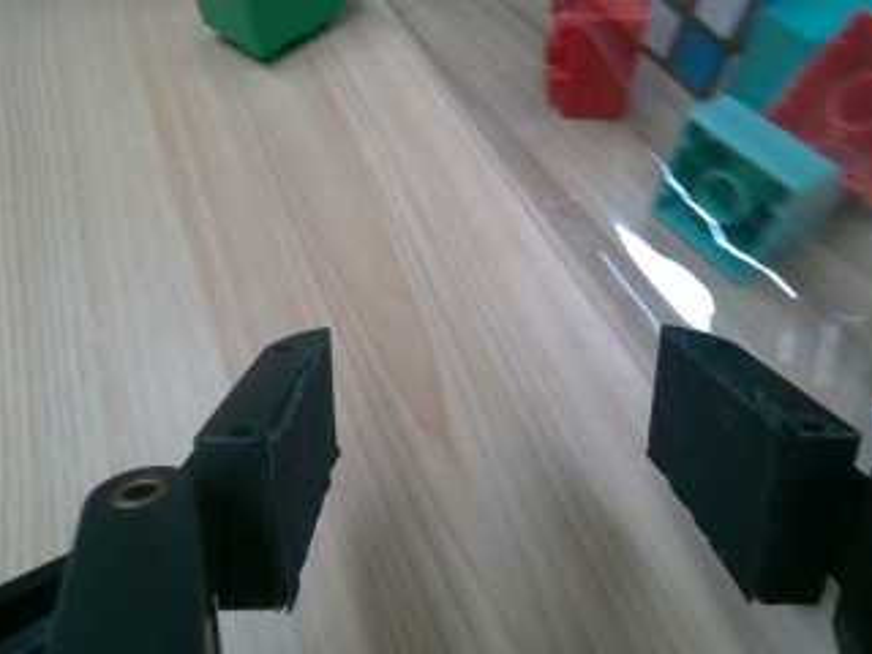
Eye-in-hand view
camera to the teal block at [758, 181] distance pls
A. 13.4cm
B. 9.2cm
A
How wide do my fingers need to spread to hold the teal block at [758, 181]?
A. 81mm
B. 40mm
B
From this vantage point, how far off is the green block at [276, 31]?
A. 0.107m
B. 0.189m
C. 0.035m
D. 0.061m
B
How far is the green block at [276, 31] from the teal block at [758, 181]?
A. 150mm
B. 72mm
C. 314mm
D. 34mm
A
